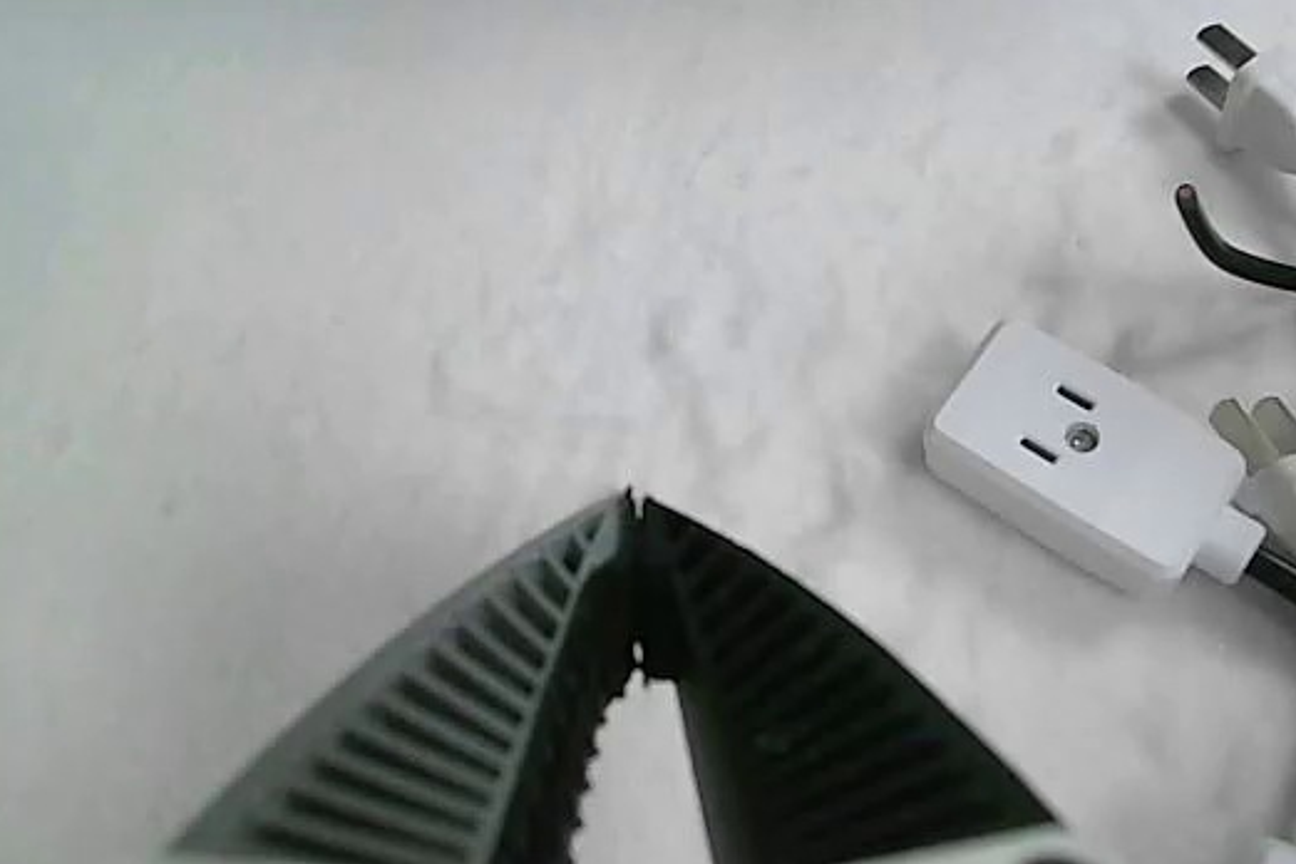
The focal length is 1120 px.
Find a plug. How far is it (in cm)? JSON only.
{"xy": [1046, 435], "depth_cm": 19.9}
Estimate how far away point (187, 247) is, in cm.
28.9
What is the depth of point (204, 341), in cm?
27.1
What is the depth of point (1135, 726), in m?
0.189
